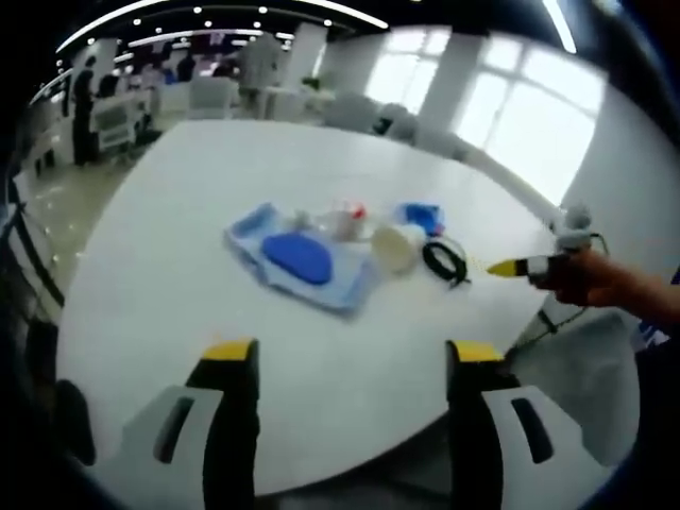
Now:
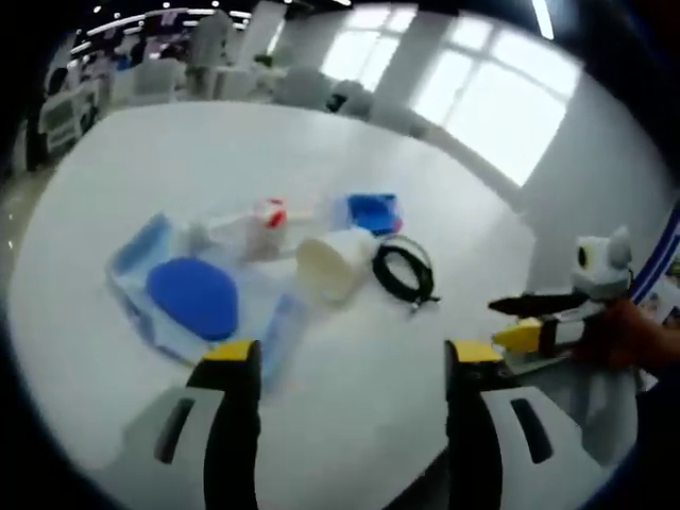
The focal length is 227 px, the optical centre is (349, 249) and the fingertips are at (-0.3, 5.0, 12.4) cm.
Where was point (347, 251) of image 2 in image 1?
[409, 238]
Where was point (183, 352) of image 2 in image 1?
[293, 289]
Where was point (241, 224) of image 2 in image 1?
[335, 214]
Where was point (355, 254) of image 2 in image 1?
[413, 241]
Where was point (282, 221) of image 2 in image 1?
[363, 215]
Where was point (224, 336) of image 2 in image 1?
[323, 281]
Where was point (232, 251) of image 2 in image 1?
[325, 233]
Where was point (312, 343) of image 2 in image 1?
[381, 296]
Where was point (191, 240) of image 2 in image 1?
[296, 222]
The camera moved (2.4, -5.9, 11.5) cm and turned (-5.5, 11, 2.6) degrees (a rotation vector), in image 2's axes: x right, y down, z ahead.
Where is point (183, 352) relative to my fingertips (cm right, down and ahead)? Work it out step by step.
In image 1: (293, 289)
Lens distortion: too large to triangulate
Estimated depth ≈ 13.9 cm
Right of the camera ≈ -14.1 cm
Down from the camera ≈ 8.8 cm
From the fingertips = (right, down, depth) - fingertips = (-14.1, 8.8, 13.9) - (-0.3, 5.0, 12.4) = (-13.8, 3.8, 1.5) cm
Would the fingertips close on that exact spot? no
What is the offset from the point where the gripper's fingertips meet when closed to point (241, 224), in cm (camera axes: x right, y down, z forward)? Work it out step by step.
In image 1: (335, 214)
Lens distortion: too large to triangulate
Estimated depth ≈ 22.4 cm
Right of the camera ≈ -11.6 cm
Down from the camera ≈ -2.7 cm
From the fingertips = (right, down, depth) - fingertips = (-11.6, -2.7, 22.4) - (-0.3, 5.0, 12.4) = (-11.3, -7.7, 10.0) cm
Would the fingertips close on that exact spot? no
